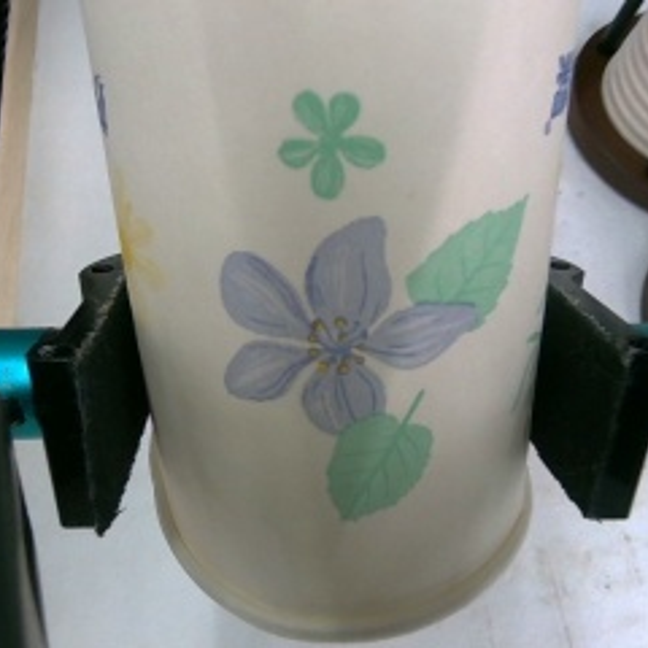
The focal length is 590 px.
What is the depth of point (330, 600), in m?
0.087
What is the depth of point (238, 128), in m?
0.061
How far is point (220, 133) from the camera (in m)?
0.062
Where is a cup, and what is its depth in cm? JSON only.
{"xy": [341, 203], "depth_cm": 6.3}
